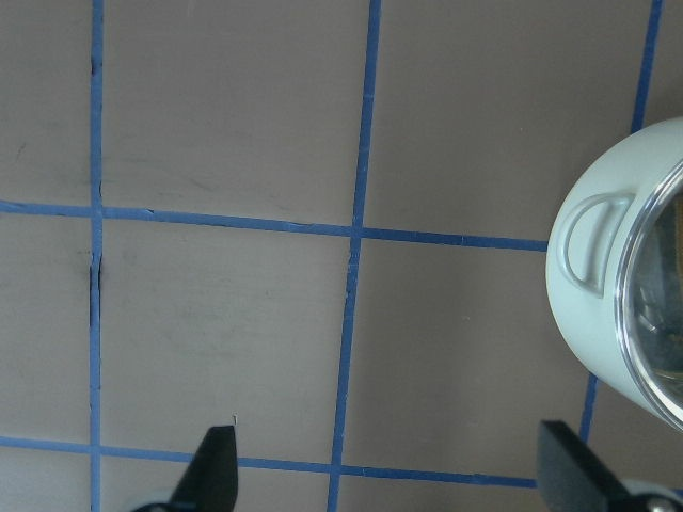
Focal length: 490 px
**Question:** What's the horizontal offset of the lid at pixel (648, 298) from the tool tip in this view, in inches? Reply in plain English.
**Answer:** Relative to the jaws, the side-to-side position of the lid at pixel (648, 298) is 10 inches right.

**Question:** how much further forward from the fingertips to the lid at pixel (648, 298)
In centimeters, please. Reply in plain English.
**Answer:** The forward offset of the lid at pixel (648, 298) from the gripper's fingertips along the gripper's axis is 26 centimeters.

